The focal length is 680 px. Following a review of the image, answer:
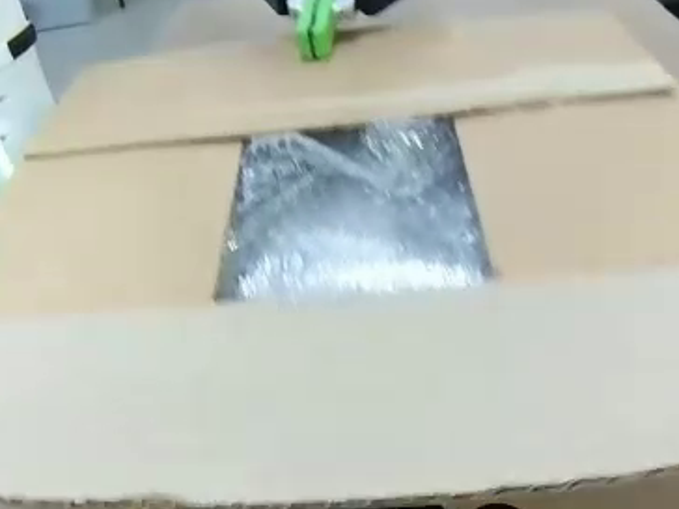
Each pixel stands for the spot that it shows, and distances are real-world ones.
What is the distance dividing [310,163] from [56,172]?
0.128 meters

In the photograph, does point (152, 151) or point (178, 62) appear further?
point (178, 62)

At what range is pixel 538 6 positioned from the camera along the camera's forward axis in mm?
695

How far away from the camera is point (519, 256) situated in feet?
0.770

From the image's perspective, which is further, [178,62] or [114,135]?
[178,62]

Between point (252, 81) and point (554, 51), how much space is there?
0.554 ft

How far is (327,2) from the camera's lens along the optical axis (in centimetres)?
37.5

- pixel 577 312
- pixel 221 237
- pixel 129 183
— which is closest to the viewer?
pixel 577 312

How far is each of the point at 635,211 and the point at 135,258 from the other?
0.195 metres

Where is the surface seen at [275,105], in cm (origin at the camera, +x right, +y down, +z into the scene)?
(-3.2, -7.5, 33.8)

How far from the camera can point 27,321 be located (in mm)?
217

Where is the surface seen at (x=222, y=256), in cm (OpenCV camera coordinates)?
(-4.4, 0.1, 25.4)

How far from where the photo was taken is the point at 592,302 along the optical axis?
192 mm

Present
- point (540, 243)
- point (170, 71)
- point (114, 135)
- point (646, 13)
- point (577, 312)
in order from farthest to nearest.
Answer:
point (646, 13) → point (170, 71) → point (114, 135) → point (540, 243) → point (577, 312)

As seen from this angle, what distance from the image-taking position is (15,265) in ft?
0.853

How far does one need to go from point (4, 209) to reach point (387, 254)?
18.2cm

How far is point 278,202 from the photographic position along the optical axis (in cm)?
27.7

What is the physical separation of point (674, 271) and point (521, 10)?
0.555 m

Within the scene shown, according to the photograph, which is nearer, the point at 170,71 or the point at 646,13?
the point at 170,71

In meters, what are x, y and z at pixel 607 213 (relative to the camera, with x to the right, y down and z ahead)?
(0.102, -0.015, 0.246)

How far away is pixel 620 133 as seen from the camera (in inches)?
11.26

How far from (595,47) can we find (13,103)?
0.614 meters

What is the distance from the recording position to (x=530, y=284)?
0.214 meters
